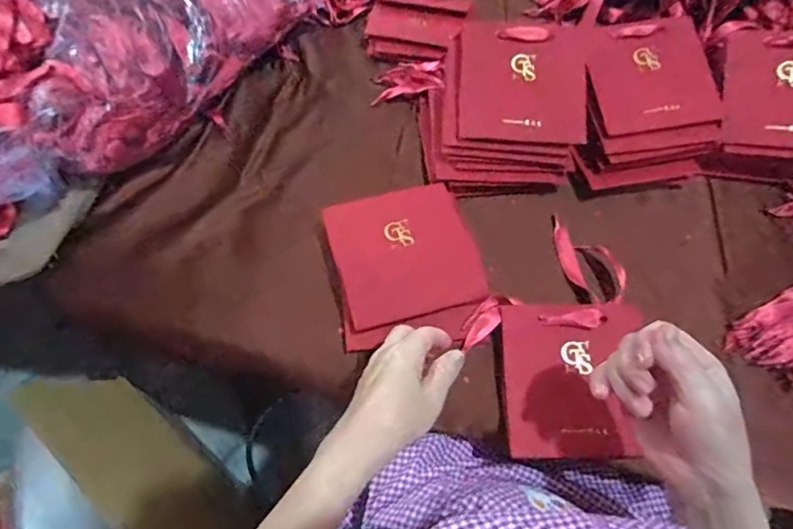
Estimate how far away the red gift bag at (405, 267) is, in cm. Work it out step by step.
Edge pixels: (337, 273), (473, 237)
Real size ≈ 14.5 cm
Size in pixels = √((473 - 337)² + (273 - 237)²) = 141 px
Focal length ≈ 510 px
Distance from the camera = focal length × real size / size in pixels = 510 × 14.5 / 141 = 52.4 cm
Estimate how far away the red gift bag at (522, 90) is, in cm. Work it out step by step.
Edge pixels: (458, 83), (586, 83)
Real size ≈ 14.5 cm
Size in pixels = 586 - 458 = 128 px
Distance from the camera = focal length × real size / size in pixels = 510 × 14.5 / 128 = 57.8 cm
